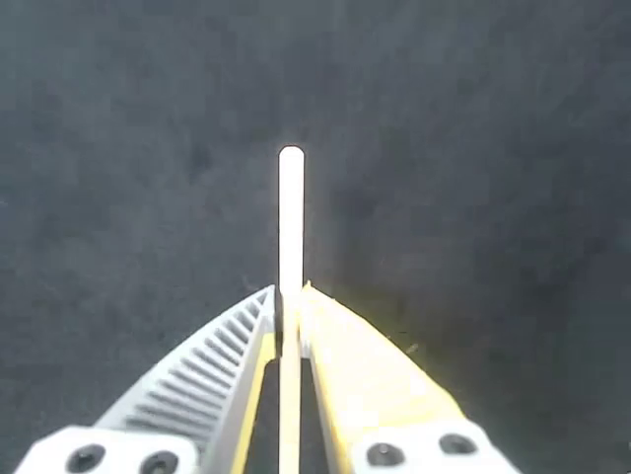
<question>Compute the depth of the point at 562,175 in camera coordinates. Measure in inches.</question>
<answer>6.4 inches.</answer>
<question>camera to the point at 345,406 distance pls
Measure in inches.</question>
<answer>3.4 inches.</answer>
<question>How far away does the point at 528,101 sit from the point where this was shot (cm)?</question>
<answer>15.8 centimeters.</answer>
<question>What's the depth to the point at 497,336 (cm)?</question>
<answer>16.7 centimeters.</answer>
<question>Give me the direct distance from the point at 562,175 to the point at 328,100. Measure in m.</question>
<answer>0.088 meters.</answer>
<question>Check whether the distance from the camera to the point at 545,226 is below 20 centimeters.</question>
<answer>Yep.</answer>
